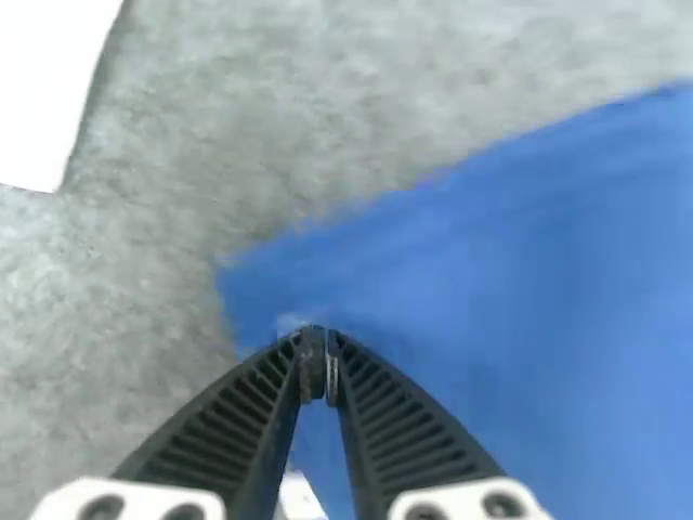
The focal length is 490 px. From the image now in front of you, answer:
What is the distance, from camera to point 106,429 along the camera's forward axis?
0.155m

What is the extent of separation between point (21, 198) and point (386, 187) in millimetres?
107

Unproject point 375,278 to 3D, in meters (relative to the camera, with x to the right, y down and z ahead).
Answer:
(0.006, 0.006, 0.152)

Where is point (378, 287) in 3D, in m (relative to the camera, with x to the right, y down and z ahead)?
(0.007, 0.008, 0.152)

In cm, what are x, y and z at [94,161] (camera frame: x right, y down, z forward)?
(-7.6, -2.9, 14.3)

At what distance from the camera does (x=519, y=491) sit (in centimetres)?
7.4

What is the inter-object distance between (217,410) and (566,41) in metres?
0.151

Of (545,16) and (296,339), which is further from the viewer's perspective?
(545,16)

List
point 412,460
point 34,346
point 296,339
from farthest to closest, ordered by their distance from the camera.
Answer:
point 34,346
point 296,339
point 412,460

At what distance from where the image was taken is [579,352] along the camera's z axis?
0.162 meters

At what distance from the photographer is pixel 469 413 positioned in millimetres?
160

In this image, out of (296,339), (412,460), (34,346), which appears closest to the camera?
(412,460)

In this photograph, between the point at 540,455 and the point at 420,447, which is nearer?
the point at 420,447

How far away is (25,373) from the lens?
0.149 metres

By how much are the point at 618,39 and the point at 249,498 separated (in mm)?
172

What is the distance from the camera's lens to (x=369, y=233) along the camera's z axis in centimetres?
15.1

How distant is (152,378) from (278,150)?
82 millimetres

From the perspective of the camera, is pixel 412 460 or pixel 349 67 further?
pixel 349 67

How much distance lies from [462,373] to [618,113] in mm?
101

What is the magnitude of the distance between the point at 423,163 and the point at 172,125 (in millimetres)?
77

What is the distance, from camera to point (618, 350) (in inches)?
6.45

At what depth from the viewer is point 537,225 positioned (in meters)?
0.156

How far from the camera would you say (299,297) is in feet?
0.491
